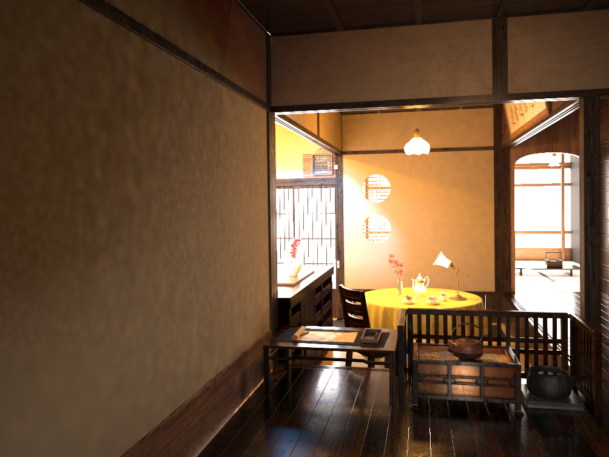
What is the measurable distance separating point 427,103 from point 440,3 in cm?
70

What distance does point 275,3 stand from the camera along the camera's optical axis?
138 inches

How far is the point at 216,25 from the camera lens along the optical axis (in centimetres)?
310

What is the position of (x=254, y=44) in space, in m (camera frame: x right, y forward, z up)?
(-0.36, 3.81, 1.32)

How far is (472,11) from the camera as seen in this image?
3.70m

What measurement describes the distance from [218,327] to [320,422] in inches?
32.3

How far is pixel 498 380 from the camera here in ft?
10.9

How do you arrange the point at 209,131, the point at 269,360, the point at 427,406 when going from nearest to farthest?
the point at 209,131 < the point at 427,406 < the point at 269,360

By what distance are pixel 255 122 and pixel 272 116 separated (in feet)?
1.36

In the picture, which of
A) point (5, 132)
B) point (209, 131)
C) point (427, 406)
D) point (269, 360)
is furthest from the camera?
point (269, 360)

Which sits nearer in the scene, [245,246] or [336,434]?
[336,434]

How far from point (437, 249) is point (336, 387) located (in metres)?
4.39

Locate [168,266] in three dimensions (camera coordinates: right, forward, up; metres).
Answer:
(-0.63, 2.52, -0.18)

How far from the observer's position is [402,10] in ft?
12.0

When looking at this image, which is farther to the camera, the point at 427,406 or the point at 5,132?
the point at 427,406

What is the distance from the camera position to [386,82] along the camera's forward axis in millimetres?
3993

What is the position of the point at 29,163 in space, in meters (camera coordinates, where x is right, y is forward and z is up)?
(-0.83, 1.62, 0.20)

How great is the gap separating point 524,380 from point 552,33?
8.09ft

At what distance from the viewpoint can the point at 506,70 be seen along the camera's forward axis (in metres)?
3.80

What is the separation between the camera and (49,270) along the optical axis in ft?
5.61

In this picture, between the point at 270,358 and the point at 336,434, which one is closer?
the point at 336,434

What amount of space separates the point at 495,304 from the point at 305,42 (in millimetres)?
5086

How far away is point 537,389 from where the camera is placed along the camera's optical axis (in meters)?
3.42
